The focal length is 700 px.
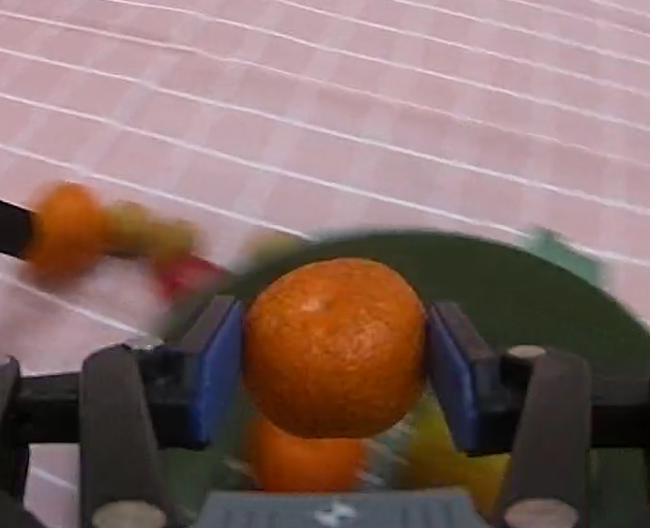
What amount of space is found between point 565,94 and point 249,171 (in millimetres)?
210

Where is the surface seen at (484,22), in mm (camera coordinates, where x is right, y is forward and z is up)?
(113, 464, 168)

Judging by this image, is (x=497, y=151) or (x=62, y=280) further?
(x=497, y=151)

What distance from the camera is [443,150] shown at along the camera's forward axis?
0.382 metres

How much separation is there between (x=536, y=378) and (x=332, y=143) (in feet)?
0.977

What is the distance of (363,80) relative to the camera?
0.416 meters

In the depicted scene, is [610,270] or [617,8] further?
[617,8]

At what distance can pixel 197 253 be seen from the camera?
1.014 feet

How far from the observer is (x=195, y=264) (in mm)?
304

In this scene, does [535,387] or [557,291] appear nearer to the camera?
[535,387]

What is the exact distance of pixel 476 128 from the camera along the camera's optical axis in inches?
15.57

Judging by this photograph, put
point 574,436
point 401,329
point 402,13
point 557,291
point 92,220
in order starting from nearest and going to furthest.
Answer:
point 574,436 < point 401,329 < point 557,291 < point 92,220 < point 402,13

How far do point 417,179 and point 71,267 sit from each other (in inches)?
7.19

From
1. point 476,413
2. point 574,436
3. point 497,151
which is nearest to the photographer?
point 574,436

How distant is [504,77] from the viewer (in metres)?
0.426

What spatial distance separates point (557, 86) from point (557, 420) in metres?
0.387

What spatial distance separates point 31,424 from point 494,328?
0.608 feet

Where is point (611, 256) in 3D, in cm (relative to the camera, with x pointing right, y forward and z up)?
(14.7, 34.2, 0.1)

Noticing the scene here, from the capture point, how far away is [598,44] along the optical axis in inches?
18.08

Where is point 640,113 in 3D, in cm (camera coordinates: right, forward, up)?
(20.5, 41.5, 9.3)

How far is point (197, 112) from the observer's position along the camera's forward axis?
0.389 m

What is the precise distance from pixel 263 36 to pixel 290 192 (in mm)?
138

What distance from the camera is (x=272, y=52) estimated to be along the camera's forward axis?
0.426m
